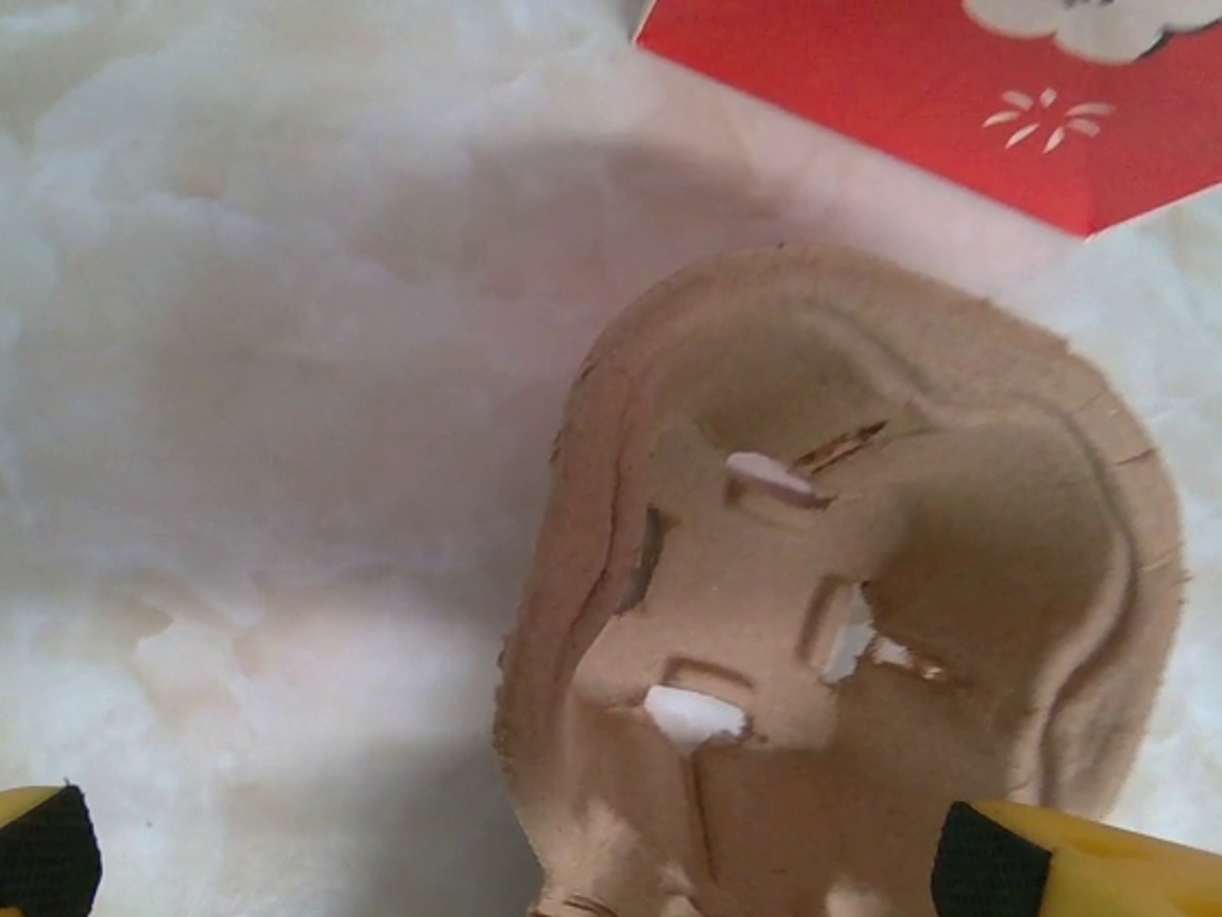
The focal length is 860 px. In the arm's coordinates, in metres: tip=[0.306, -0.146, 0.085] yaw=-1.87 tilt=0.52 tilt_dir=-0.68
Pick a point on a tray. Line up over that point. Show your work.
Tray: at (852, 562)
Going straight down, the gripper lands at: (436, 712)
Gap right in the picture ≈ 0.083 m
Gap up in the picture ≈ 0.029 m
Picture right, in the arm's axes = (cos(yaw), sin(yaw)) = (cos(-1.87), sin(-1.87)) = (-0.295, -0.956)
Picture up, in the arm's axes = (-sin(yaw), cos(yaw)) = (0.956, -0.295)
Move = gap right × picture right + gap up × picture up = 0.083 × (-0.295, -0.956) + 0.029 × (0.956, -0.295) = (0.003, -0.088) m
Goal = tip + move = (0.306, -0.146) + (0.003, -0.088) = (0.309, -0.234) m
Length of the move = √(0.003² + (-0.088)²) = 0.088 m
Already lined up (within 0.02 m)? 0.088 ≥ 0.02, so no
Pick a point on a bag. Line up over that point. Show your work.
Bag: at (917, 84)
Going straight down, the gripper lands at: (436, 712)
Gap right in the picture ≈ 0.082 m
Gap up in the picture ≈ 0.115 m
Picture right, in the arm's axes = (cos(yaw), sin(yaw)) = (cos(-1.87), sin(-1.87)) = (-0.295, -0.956)
Picture up, in the arm's axes = (-sin(yaw), cos(yaw)) = (0.956, -0.295)
Move = gap right × picture right + gap up × picture up = 0.082 × (-0.295, -0.956) + 0.115 × (0.956, -0.295) = (0.086, -0.112) m
Goal = tip + move = (0.306, -0.146) + (0.086, -0.112) = (0.392, -0.258) m
Length of the move = √(0.086² + (-0.112)²) = 0.141 m
Already lined up (within 0.02 m)? 0.141 ≥ 0.02, so no
